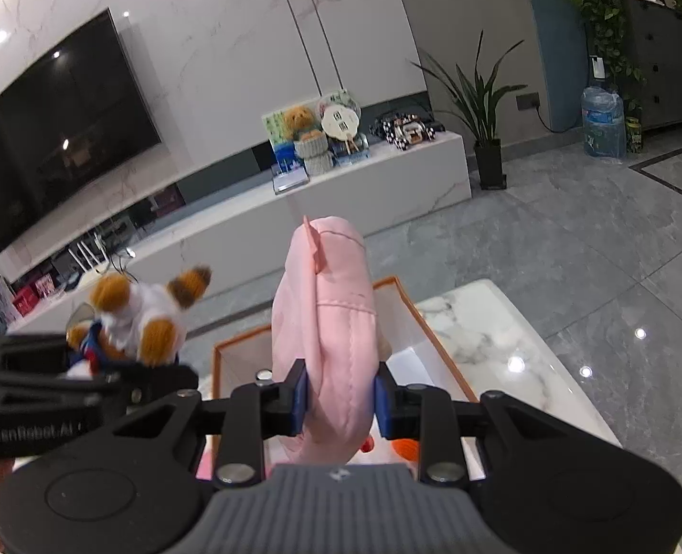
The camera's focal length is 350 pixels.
Question: How far away does the pink pouch at (327,326) sit from the point where this was shot in cm? Roughly is fine. Return JSON.
Answer: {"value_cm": 13}

Question: How far off is the orange-rimmed container at (394,283) from whoever took this picture in cm? Roughly is fine. Return JSON.
Answer: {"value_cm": 38}

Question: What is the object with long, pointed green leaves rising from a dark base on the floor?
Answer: A potted plant

Question: please estimate depth for the marble table at (482,326)
Measure in cm. Roughly is fine. Return JSON.
Answer: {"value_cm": 44}

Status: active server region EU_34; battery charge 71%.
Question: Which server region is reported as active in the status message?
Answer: The active server region is EU_34.

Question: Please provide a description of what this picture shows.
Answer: A black gripper holds a soft pink pouch above an orange-rimmed white box on a marble table, in a room with a wall-mounted television and a long white cabinet.

